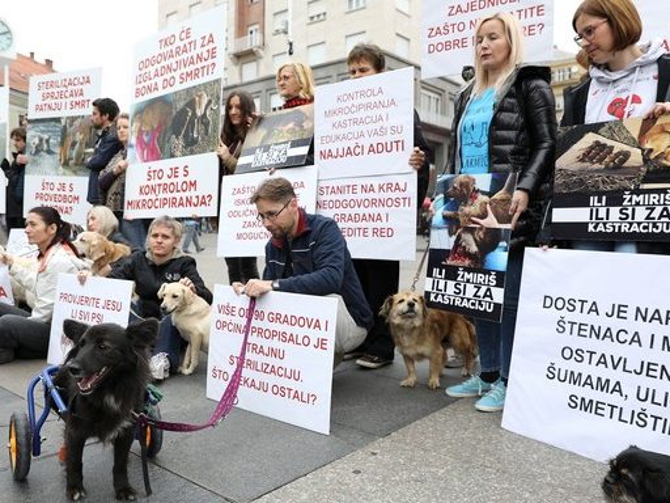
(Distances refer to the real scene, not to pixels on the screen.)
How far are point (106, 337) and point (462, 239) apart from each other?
7.00 ft

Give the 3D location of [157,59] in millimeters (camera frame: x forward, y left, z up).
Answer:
(5484, 1743, 1884)

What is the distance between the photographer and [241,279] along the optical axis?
510cm

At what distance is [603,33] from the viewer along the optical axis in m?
2.94

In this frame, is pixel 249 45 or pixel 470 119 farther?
pixel 249 45

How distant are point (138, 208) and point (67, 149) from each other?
1.80 meters

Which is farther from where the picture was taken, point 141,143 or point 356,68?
point 141,143

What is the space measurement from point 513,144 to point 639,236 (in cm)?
88

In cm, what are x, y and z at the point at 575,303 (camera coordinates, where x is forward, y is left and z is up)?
(297, -126, -27)

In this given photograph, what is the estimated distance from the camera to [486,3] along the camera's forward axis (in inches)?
173

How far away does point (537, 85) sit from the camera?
3276 mm

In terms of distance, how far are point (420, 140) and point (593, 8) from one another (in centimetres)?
148

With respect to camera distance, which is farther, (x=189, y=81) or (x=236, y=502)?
(x=189, y=81)

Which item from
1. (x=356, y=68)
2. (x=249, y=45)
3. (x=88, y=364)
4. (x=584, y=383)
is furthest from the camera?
(x=249, y=45)

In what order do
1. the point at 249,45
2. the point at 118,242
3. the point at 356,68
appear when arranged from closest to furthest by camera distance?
the point at 356,68
the point at 118,242
the point at 249,45

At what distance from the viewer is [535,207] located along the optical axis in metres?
3.41

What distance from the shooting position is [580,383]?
9.46ft

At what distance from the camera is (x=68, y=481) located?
2.38m

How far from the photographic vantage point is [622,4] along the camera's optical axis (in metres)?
2.91

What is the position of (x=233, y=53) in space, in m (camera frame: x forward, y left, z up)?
(39.67, 7.20, 14.06)

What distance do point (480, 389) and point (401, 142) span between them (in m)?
1.80

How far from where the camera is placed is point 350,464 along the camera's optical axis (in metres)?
2.69

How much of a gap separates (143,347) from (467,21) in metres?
3.58
